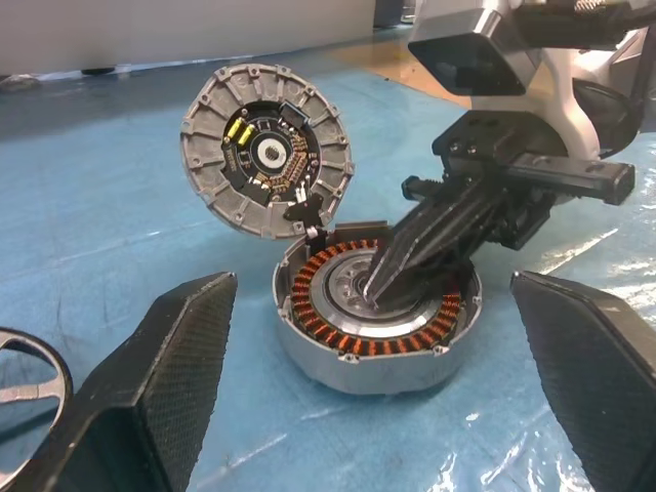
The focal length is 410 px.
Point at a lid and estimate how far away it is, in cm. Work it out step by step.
Location: (264, 140)
Edge pixels: (194, 102), (339, 202)
Size in the image = √((339 - 194)² + (202 - 102)²) = 176 px
Actual size ≈ 8.7 cm
Distance from the camera = focal length · actual size / size in the image = 410 · 8.7 / 176 = 20.3 cm
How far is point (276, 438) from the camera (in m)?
0.157
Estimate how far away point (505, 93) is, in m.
0.163
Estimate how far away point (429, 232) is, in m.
0.168
